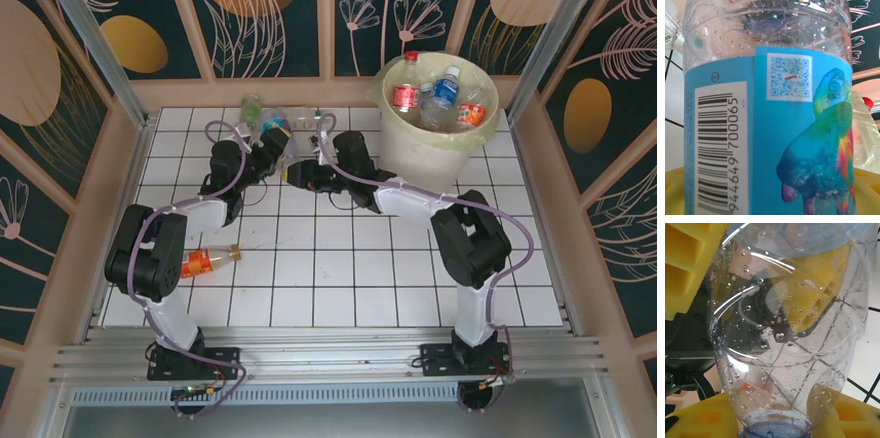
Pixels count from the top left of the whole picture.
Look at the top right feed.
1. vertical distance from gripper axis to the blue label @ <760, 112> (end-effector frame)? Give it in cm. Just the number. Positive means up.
4.8
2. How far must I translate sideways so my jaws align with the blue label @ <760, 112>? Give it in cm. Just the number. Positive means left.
0.3
